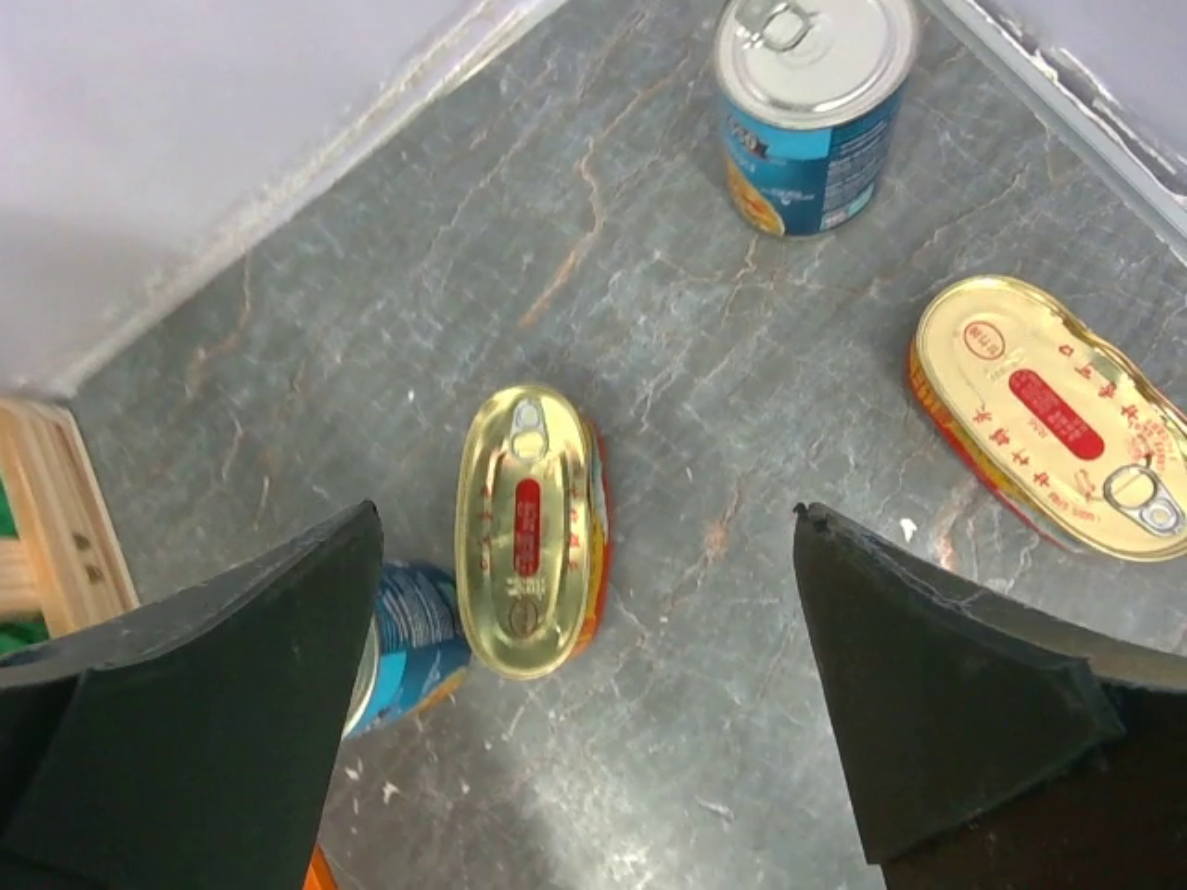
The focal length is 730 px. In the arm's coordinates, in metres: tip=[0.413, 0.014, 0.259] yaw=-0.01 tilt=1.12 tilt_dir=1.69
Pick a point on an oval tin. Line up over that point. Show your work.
Oval tin: pixel (533, 520)
Spot straight below the gripper: (707, 574)
Gap right in the picture ≈ -0.082 m
Gap up in the picture ≈ 0.027 m
Picture right, in the arm's axes = (cos(yaw), sin(yaw)) = (cos(-0.01), sin(-0.01)) = (1.000, -0.010)
Picture up, in the arm's axes = (-sin(yaw), cos(yaw)) = (0.010, 1.000)
Move = gap right * picture right + gap up * picture up = -0.082 * (1.000, -0.010) + 0.027 * (0.010, 1.000) = (-0.082, 0.028) m
Goal = tip + move = (0.413, 0.014) + (-0.082, 0.028) = (0.331, 0.042) m
Length of the move = sqrt((-0.082)^2 + 0.028^2) = 0.087 m
Already lined up (within 0.02 m)? 0.087 >= 0.02, so no
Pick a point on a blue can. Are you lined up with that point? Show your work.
Blue can: pixel (418, 649)
Spot straight below the gripper: (707, 574)
Gap right in the picture ≈ -0.127 m
Gap up in the picture ≈ -0.035 m
Picture right, in the arm's axes = (cos(yaw), sin(yaw)) = (cos(-0.01), sin(-0.01)) = (1.000, -0.010)
Picture up, in the arm's axes = (-sin(yaw), cos(yaw)) = (0.010, 1.000)
Move = gap right * picture right + gap up * picture up = -0.127 * (1.000, -0.010) + (-0.035) * (0.010, 1.000) = (-0.127, -0.034) m
Goal = tip + move = (0.413, 0.014) + (-0.127, -0.034) = (0.286, -0.020) m
Length of the move = sqrt((-0.127)^2 + (-0.034)^2) = 0.131 m
Lined up (within 0.02 m)? 0.131 >= 0.02, so no
